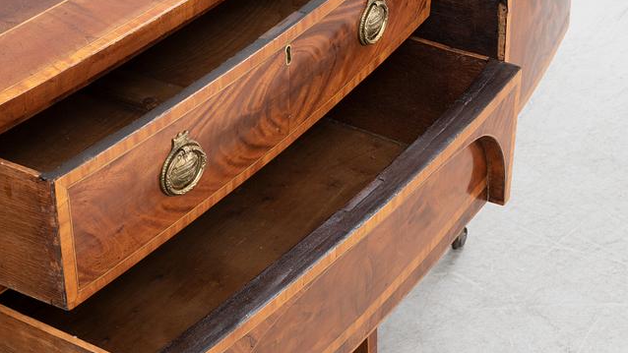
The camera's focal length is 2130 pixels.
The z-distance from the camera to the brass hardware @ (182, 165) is 7.4 feet.
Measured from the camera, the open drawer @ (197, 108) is 7.4 feet away.
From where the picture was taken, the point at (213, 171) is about 7.7 feet away.
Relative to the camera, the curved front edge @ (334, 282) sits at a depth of 7.7 feet.
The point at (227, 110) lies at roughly 7.6 feet from the camera.
